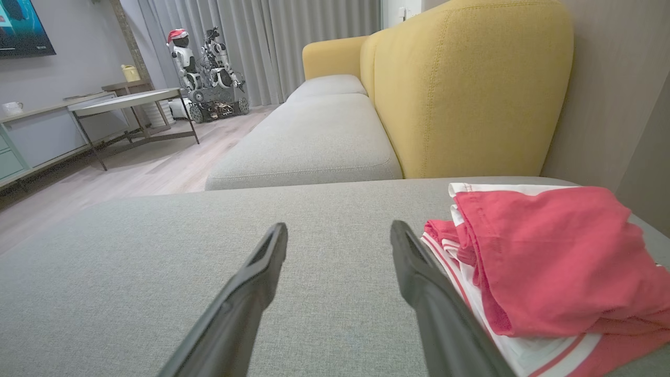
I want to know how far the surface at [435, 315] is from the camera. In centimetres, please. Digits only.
7.3
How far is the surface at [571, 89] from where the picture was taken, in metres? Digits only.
0.517
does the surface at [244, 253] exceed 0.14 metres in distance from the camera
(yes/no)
yes
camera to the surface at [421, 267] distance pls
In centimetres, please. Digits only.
8.5
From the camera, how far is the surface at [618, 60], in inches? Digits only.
16.4
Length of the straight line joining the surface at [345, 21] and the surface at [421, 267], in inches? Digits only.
153.4
